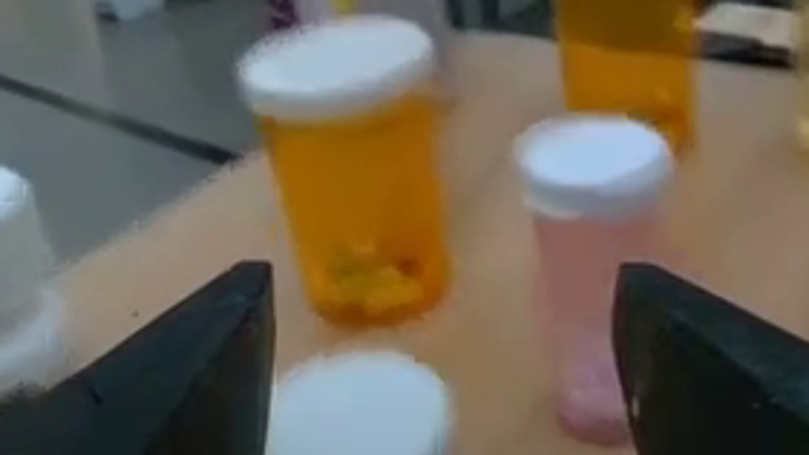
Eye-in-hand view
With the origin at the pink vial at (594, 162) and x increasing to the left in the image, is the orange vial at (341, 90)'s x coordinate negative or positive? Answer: Positive
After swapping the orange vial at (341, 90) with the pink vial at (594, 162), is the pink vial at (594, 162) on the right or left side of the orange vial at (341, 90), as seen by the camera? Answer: Left
